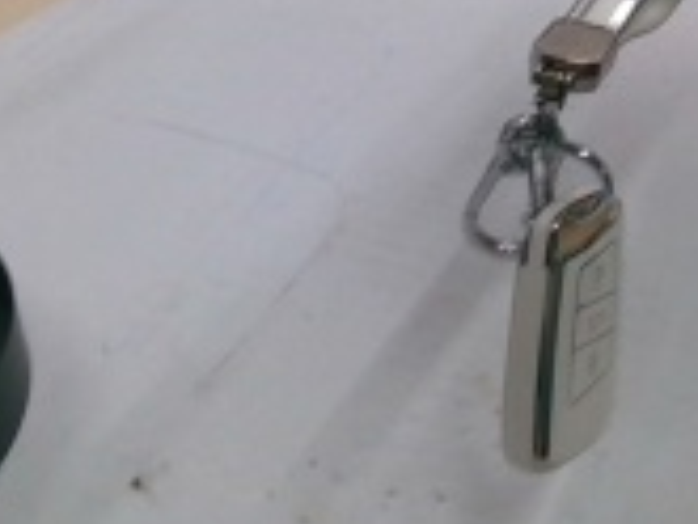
<question>Relative to the camera, is the point at (141, 154) farther off than the point at (349, 65)?</question>
<answer>No</answer>
<question>Relative to the camera, is the point at (674, 27) farther off than the point at (247, 352)?</question>
<answer>Yes</answer>
<question>Relative to the camera, is the point at (391, 171) farther off than the point at (687, 458)?</question>
<answer>Yes</answer>
<question>Does the gap between the lens and the point at (44, 204) exceed 65 cm?</question>
<answer>No</answer>
<question>In the actual world, the point at (141, 154) is how far from the point at (349, 65)? Tell me briefly.</question>
<answer>Just about 12.6 cm.</answer>
